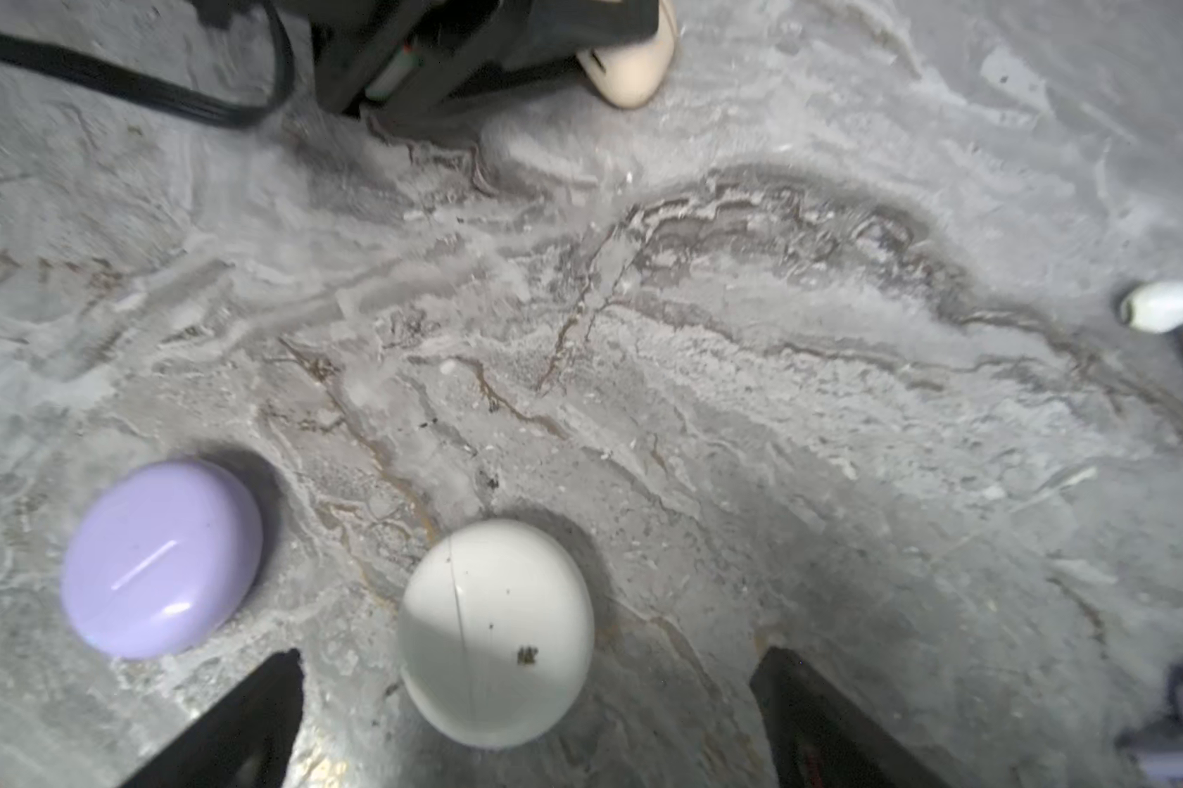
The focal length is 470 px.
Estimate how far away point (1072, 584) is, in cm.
12.7
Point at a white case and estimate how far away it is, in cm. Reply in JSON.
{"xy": [494, 630], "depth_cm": 11.2}
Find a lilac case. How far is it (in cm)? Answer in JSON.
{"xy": [162, 560], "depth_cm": 12.1}
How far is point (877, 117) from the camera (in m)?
0.19
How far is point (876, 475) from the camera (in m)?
0.14
